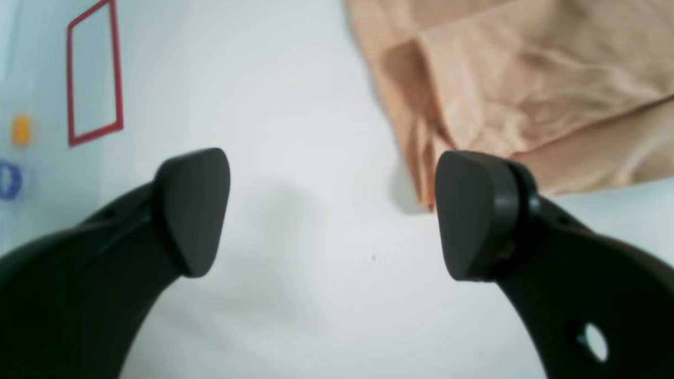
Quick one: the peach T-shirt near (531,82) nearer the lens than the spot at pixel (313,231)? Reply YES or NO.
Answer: YES.
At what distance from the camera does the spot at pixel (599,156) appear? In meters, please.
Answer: 0.160
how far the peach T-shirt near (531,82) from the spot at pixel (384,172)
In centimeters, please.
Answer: 10.0
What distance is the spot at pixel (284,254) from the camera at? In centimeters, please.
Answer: 22.7
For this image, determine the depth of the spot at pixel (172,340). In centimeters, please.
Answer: 26.7
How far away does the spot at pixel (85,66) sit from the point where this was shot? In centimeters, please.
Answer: 35.5
